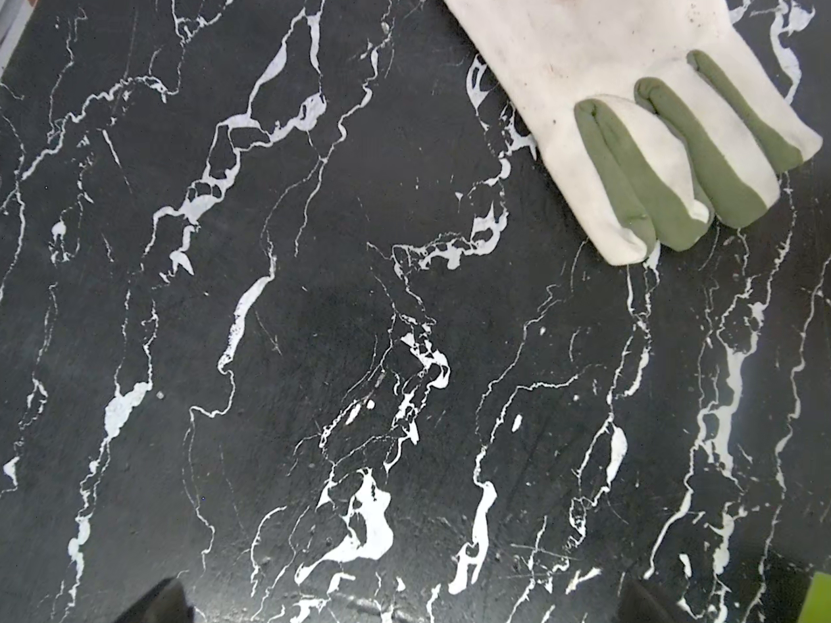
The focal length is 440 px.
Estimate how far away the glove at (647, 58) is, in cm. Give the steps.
True size ~ 12.9 cm
Edges: (531, 131), (727, 10)
Size in pixels = sqrt((727 - 531)**2 + (131 - 10)**2) = 230 px
Distance = focal length * true size / size in pixels = 440 * 12.9 / 230 = 24.7 cm
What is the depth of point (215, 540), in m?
0.206
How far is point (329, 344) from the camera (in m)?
0.218
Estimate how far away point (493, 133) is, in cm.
23.5
